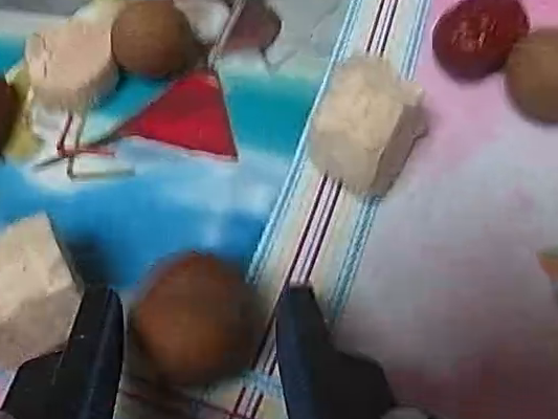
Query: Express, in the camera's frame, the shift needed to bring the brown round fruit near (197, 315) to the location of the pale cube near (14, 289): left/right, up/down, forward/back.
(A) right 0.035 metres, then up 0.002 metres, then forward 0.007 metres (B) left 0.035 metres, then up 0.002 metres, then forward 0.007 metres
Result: B
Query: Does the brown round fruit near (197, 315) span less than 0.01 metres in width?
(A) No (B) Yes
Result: A
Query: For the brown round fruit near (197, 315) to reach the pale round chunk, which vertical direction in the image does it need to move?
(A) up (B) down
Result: A
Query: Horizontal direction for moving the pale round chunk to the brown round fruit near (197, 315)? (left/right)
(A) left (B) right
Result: B
